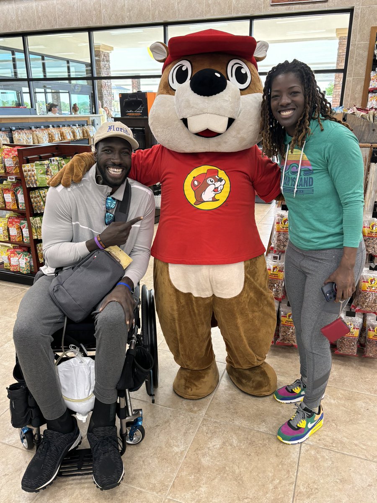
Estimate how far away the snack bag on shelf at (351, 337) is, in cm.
243.2
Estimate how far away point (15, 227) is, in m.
3.61
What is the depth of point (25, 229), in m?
3.57
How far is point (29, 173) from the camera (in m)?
3.31
